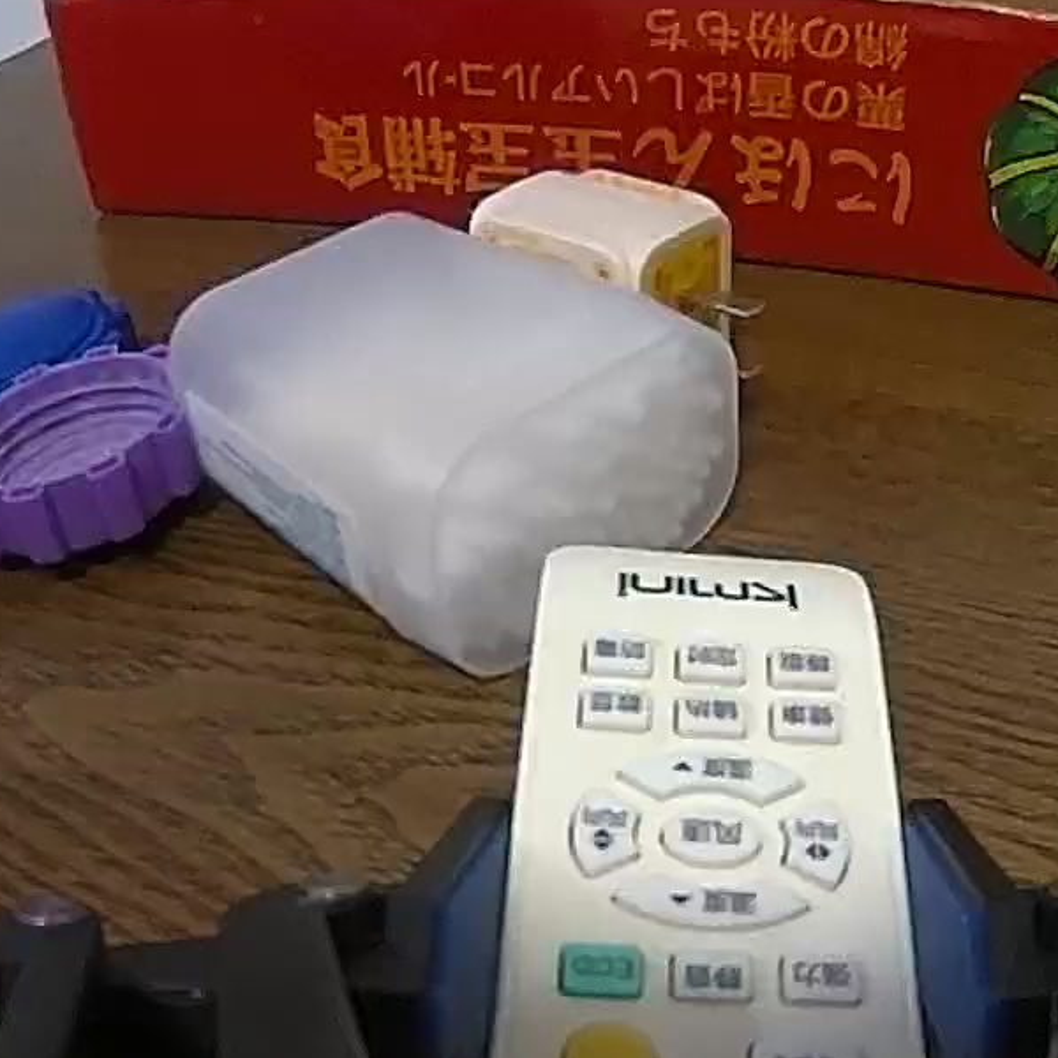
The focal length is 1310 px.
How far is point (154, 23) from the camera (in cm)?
30.6
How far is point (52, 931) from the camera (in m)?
0.08
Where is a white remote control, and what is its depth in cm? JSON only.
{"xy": [704, 836], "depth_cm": 13.6}
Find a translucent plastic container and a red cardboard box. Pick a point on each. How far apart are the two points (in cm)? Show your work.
Translucent plastic container: at (462, 422), depth ≈ 18.8 cm
Red cardboard box: at (692, 113), depth ≈ 28.9 cm
Gap in the image plane ≈ 8.5 cm
Depth gap = 28.9 - 18.8 = 10.1 cm
Distance = √(gap in the image plane² + depth gap²) = √(8.5² + 10.1²) = 13.2 cm
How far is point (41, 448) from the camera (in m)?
0.22
